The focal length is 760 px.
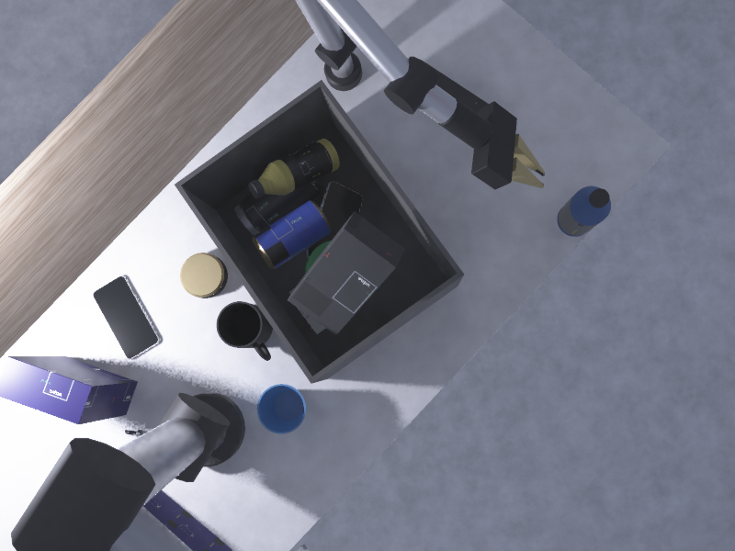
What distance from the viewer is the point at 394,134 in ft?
4.83

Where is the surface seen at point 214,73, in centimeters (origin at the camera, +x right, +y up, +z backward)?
(-32.9, 43.6, -164.3)

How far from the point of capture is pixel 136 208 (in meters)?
1.84

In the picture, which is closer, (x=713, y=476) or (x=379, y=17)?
(x=379, y=17)

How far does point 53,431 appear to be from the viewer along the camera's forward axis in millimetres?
1460

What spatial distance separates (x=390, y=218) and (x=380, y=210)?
24 mm

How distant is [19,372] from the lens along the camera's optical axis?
1.26 metres

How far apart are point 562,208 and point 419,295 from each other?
306 millimetres

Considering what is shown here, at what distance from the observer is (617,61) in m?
2.31

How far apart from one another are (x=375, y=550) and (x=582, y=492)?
0.62 meters

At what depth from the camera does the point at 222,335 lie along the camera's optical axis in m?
1.37

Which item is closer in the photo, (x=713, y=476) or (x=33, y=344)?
(x=33, y=344)

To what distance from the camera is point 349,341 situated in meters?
1.44

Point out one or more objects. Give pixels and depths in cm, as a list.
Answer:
- box [66,387]: 125.7 cm
- mug [244,327]: 145.1 cm
- bottle [297,170]: 130.2 cm
- phone [126,317]: 146.5 cm

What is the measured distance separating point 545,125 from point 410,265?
37.2cm

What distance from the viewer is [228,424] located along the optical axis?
129.1cm

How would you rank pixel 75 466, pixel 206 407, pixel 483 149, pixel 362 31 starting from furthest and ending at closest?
1. pixel 206 407
2. pixel 483 149
3. pixel 362 31
4. pixel 75 466

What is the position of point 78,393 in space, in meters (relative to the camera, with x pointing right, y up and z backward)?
(-0.474, -0.194, -1.254)
